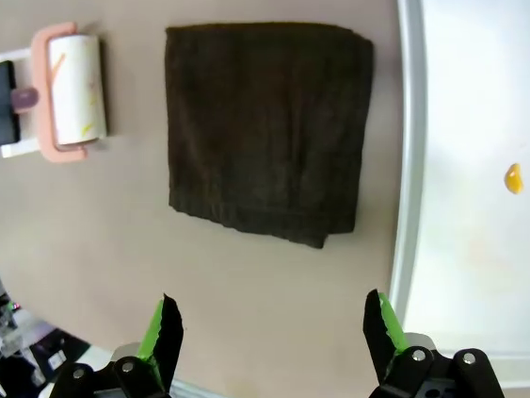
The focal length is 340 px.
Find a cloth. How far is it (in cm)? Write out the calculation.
Location: (268, 130)
Endpoints: (262, 234), (271, 21)
Size in pixels = sqrt((271 - 262)^2 + (234 - 21)^2) = 213 px
Real size ≈ 16.9 cm
Distance = focal length * real size / size in pixels = 340 * 16.9 / 213 = 27.0 cm
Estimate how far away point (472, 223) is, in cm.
22.2
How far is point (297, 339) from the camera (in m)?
0.318
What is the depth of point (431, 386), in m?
0.080
